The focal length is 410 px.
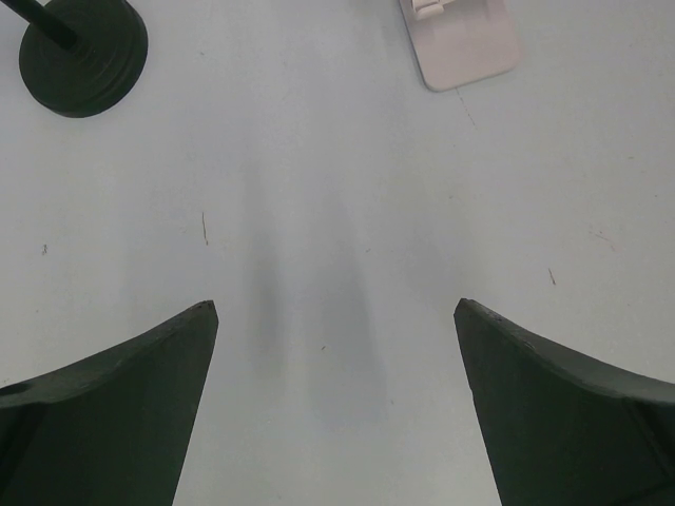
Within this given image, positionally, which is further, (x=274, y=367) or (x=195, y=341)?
(x=274, y=367)

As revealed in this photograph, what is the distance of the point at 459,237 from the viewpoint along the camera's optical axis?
26.7 centimetres

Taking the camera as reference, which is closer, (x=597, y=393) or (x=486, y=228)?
(x=597, y=393)

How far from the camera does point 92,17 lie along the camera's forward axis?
0.33 metres

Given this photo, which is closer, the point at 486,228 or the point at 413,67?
the point at 486,228

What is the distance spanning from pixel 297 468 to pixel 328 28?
312 millimetres

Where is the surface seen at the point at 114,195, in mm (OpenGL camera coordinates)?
(-176, 47, -318)

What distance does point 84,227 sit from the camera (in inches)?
12.53

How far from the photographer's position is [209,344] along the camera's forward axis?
0.14m

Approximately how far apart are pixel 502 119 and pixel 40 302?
365 millimetres

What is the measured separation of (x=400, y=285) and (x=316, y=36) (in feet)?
0.65

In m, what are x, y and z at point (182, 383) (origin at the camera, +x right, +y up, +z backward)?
(-0.046, -0.037, -0.120)

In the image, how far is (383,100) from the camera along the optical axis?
0.958 ft

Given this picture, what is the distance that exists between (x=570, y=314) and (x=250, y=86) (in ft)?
0.90

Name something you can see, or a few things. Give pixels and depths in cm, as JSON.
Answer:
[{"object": "white phone stand", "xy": [459, 47], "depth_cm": 28.3}]

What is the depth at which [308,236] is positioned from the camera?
11.22 inches

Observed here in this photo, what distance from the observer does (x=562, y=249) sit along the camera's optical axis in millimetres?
255

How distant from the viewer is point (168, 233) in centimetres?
30.5
